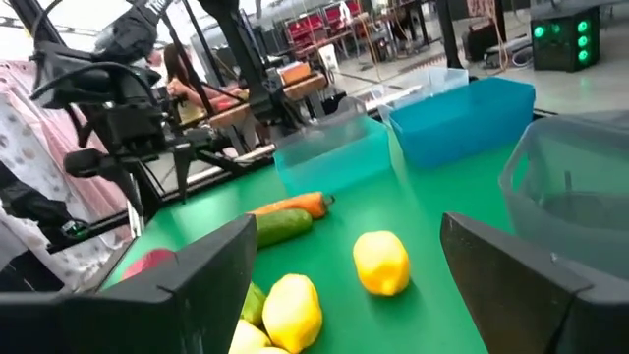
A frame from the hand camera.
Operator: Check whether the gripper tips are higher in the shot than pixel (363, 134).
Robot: No.
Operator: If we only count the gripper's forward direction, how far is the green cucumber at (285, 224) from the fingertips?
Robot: 30.0 cm.
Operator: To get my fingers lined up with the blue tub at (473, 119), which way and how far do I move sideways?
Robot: Right: 22.3 cm.
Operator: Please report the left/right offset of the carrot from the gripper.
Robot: Left: 1.6 cm.
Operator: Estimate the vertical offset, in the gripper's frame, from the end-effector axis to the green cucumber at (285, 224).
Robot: Down: 16.1 cm.
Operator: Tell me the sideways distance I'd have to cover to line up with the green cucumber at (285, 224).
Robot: Left: 5.1 cm.
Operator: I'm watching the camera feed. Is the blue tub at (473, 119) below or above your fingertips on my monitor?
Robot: Above.
